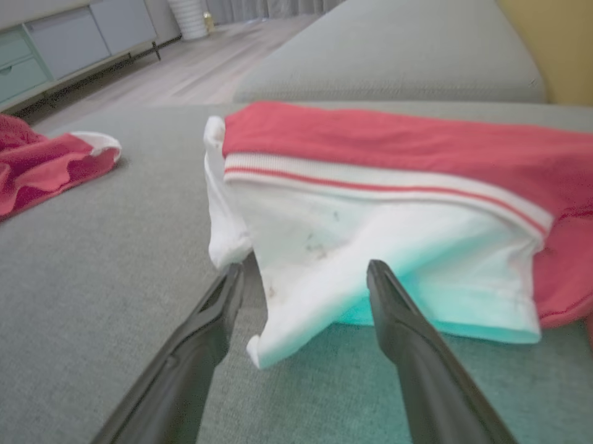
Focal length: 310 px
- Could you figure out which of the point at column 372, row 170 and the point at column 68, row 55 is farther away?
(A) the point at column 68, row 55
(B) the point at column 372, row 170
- A
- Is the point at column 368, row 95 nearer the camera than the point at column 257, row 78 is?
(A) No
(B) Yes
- B
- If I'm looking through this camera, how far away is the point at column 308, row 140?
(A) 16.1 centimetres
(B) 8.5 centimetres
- A
